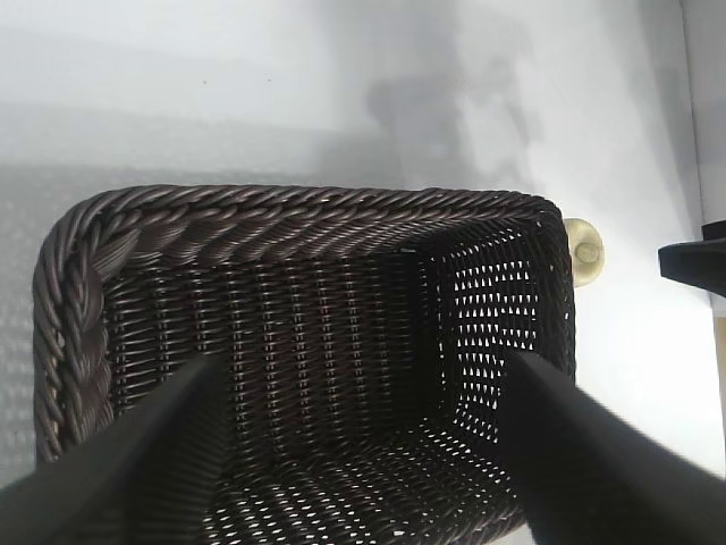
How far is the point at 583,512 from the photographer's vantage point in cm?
8.4

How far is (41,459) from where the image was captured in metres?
0.202

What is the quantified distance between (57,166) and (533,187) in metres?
0.363

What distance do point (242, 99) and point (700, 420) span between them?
23.74 inches

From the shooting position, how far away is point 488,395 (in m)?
0.382

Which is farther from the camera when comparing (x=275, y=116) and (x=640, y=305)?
(x=640, y=305)

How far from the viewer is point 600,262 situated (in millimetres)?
529

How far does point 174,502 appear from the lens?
0.092 meters

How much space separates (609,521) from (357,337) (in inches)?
12.18

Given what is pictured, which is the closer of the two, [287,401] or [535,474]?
[535,474]

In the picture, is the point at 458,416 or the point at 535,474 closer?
the point at 535,474

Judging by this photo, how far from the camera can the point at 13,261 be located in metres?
0.282

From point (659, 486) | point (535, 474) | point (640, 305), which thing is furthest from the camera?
point (640, 305)

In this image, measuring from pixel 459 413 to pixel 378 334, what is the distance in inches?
3.11

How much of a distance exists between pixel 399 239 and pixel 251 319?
101 mm

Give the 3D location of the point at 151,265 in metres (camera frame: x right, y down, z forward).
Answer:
(-0.116, 0.004, 0.311)

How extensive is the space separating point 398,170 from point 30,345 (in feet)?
0.824

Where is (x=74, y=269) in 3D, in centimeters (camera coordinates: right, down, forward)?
(-10.4, 0.4, 20.7)

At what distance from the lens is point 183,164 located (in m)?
0.330

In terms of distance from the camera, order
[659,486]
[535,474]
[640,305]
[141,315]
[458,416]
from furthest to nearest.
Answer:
1. [640,305]
2. [458,416]
3. [141,315]
4. [535,474]
5. [659,486]

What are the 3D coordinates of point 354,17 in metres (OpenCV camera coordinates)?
(-0.011, -0.163, 0.400)

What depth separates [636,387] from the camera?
584 mm

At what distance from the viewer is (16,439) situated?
281mm
